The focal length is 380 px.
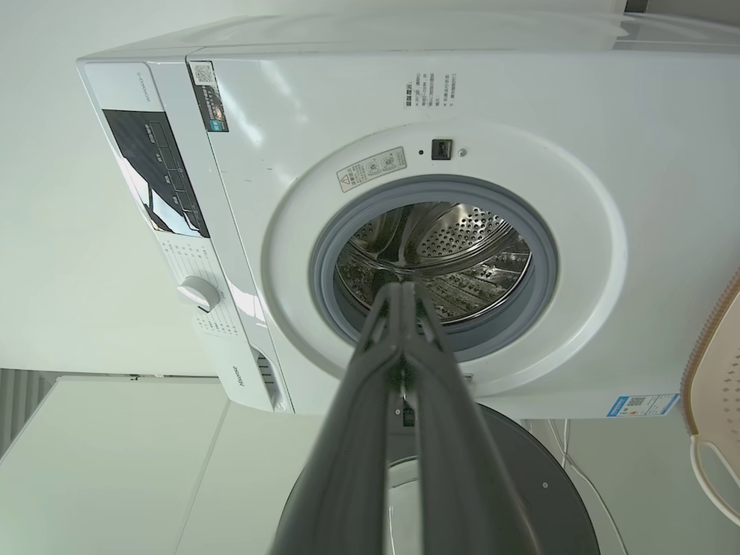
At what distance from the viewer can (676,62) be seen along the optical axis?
0.322 m

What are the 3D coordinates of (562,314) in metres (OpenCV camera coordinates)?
(0.283, 0.054, 0.548)

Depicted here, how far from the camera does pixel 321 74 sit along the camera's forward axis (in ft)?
1.168

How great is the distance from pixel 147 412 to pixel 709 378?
1875 mm

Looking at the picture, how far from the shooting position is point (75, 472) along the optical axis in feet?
4.793

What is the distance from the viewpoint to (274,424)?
4.993 feet

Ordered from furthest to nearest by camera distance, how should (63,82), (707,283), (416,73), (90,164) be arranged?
1. (90,164)
2. (63,82)
3. (707,283)
4. (416,73)

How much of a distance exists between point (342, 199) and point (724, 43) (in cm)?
41.8

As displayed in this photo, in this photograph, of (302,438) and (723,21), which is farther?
(302,438)

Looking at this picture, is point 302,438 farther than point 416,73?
Yes

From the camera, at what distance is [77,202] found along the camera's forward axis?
121.3 cm

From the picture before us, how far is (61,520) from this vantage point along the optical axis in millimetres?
1313

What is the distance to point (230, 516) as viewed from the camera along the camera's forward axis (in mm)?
1270

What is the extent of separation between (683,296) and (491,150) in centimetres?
35.1

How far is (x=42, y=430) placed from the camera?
64.19 inches

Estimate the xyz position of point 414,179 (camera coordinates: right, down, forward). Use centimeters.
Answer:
(5.1, -11.4, 44.3)

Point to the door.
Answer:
[523,479]

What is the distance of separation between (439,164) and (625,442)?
2.879 feet
